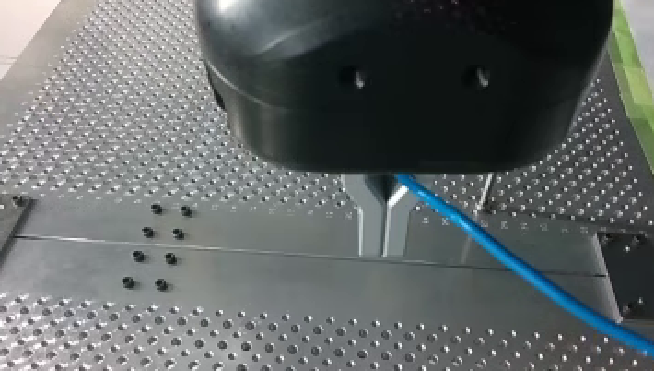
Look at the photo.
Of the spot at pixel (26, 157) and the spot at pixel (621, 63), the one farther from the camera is the spot at pixel (621, 63).
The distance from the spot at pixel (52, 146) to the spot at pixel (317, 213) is 32 centimetres.
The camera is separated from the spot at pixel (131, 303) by 50 centimetres.
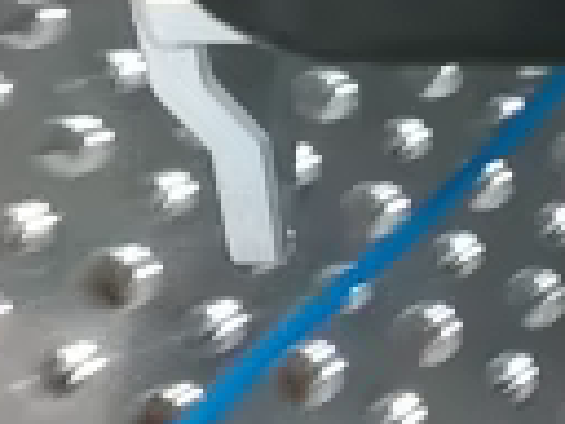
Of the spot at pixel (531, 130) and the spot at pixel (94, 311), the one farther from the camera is the spot at pixel (531, 130).
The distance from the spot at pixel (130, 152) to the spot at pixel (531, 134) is 7 centimetres.
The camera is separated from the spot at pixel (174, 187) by 19 centimetres.
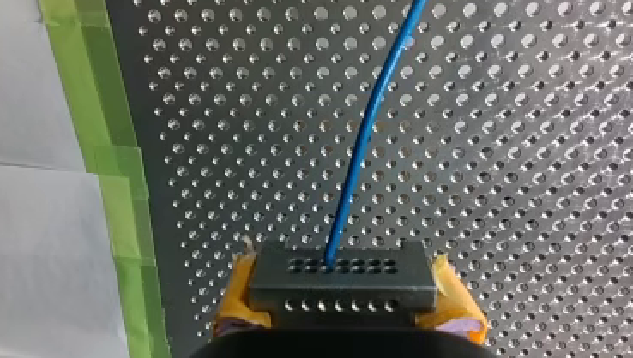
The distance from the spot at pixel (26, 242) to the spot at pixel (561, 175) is 47 centimetres.
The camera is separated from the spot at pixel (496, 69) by 36 centimetres.
